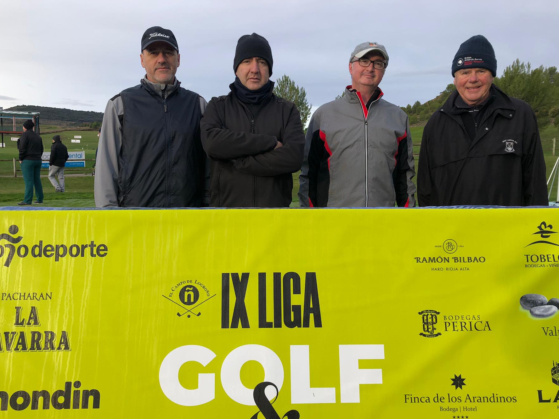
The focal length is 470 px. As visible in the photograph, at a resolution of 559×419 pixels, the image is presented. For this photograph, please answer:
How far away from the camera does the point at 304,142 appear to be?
3153 millimetres

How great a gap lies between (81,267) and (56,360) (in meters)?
0.42

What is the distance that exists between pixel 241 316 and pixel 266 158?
3.98 ft

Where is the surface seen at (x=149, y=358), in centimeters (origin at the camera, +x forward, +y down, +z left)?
(207, 66, 58)

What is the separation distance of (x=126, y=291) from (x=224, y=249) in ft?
1.57

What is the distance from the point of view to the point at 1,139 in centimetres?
6792

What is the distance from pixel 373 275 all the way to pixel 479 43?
82.2 inches

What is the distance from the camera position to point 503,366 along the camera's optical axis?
2.13 metres

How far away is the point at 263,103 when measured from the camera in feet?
10.8

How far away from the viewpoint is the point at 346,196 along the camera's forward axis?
3421 mm

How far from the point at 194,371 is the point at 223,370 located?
5.1 inches

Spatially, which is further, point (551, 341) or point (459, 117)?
point (459, 117)

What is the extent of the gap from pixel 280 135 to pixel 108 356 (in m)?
1.80

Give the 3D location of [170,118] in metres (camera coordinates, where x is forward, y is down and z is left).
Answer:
(3.27, -0.63, 0.76)

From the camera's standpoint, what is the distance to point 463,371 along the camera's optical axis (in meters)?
2.13

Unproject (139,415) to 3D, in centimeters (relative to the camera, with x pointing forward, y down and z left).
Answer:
(201, 89, 60)

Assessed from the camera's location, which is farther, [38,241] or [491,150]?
[491,150]

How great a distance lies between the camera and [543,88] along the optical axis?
169ft

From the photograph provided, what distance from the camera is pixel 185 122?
3.30 m

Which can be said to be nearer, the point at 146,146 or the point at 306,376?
the point at 306,376

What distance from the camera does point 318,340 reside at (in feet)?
6.96
